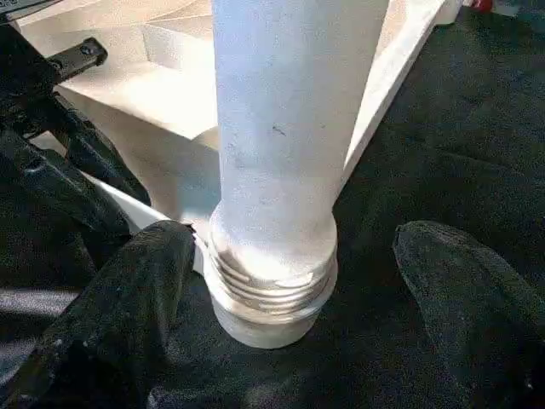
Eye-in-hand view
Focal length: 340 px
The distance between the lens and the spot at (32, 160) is 0.16m.
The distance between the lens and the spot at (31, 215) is 0.23m.
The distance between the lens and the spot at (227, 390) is 0.16m.
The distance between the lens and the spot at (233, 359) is 0.17m.
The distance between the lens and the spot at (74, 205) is 0.17m.
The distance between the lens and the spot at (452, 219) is 0.24m.
